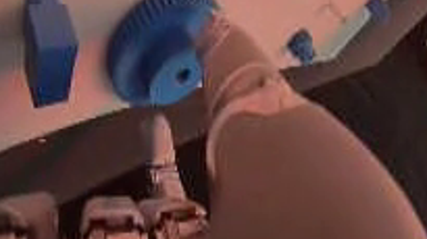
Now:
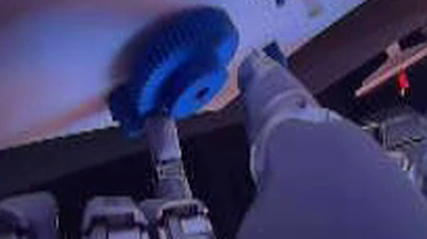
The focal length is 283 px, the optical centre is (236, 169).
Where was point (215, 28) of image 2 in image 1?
moved
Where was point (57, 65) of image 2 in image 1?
[281, 11]
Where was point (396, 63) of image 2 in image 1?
out of view
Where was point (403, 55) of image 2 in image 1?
out of view
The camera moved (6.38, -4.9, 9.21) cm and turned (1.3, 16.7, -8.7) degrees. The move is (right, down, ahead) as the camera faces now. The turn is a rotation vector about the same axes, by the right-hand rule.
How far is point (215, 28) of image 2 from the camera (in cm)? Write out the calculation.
Same point in image 1: it moved, so can't triangulate
Estimated depth ≈ 12.4 cm
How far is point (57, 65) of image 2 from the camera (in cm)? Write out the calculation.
Same point in image 1: (281, 11)
Lens distortion: too large to triangulate
Estimated depth ≈ 10.1 cm
